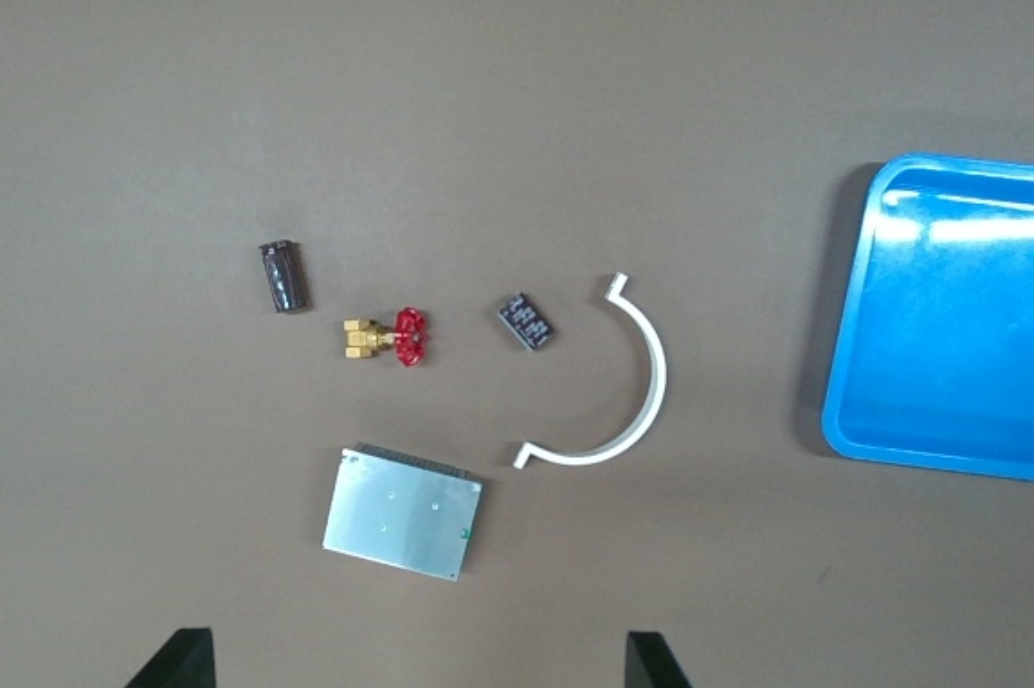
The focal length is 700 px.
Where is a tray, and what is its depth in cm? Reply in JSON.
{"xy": [932, 379], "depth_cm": 63.0}
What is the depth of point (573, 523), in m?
0.672
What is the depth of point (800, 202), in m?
0.612
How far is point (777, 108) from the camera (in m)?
0.600
